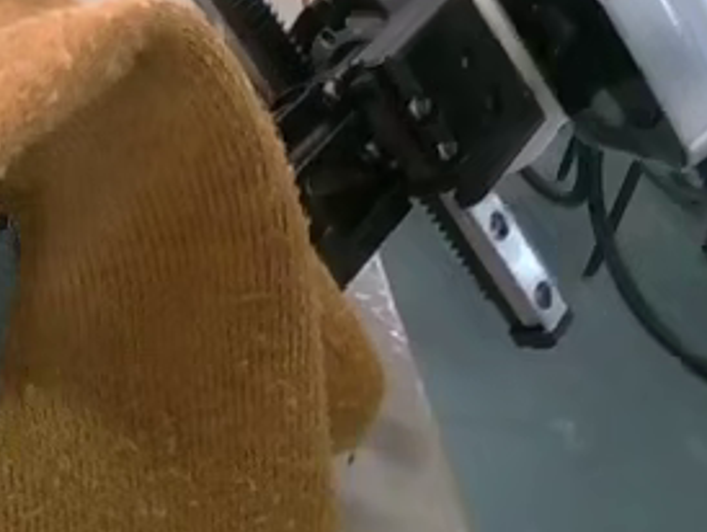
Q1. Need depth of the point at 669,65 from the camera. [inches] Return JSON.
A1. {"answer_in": 6.1}

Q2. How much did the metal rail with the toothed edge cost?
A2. The photo doesn't show what the rail cost, so I can't tell.

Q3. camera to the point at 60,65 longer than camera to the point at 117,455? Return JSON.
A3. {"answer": false}

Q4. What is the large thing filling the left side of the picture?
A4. A piece of ribbed knit fabric

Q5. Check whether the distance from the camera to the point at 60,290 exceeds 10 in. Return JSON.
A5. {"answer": false}

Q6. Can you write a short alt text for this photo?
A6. A close-up of brownish-orange knit fabric beside black and silver robot parts, with dark cables in the background.

